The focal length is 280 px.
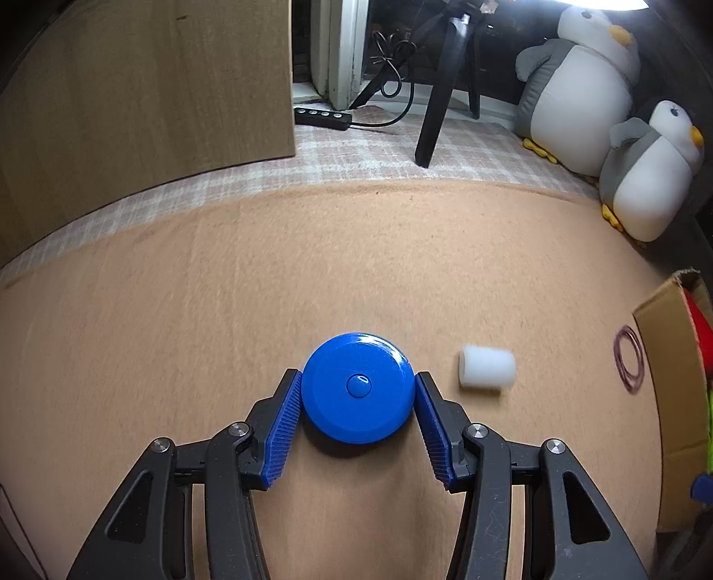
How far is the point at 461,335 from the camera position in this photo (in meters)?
0.146

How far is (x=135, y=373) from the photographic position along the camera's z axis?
0.120m

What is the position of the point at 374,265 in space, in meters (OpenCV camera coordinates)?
(0.011, -0.014, 0.165)

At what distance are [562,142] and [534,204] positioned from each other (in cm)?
15.0

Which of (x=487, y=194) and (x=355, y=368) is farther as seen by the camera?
(x=487, y=194)

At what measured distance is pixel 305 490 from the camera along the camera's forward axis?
10.2cm

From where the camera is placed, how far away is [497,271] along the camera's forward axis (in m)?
0.171

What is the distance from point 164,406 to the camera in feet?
0.374

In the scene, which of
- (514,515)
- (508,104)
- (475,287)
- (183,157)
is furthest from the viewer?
(508,104)

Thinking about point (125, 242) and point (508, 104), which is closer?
point (125, 242)

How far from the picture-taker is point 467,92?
286 mm

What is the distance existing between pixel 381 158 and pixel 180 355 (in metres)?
0.218

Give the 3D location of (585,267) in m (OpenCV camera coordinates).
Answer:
(0.202, -0.023, 0.184)

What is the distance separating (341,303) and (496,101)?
408 mm

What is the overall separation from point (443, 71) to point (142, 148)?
275 millimetres

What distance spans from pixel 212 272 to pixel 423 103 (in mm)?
331

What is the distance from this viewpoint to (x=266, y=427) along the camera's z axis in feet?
0.254

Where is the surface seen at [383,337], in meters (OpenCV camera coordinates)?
(0.014, 0.025, 0.143)

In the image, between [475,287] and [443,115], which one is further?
[443,115]

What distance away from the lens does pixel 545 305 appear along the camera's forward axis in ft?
0.526

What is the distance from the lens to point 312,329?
0.143 metres

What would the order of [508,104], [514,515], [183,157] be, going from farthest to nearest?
[508,104] → [183,157] → [514,515]

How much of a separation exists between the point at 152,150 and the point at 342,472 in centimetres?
28.3
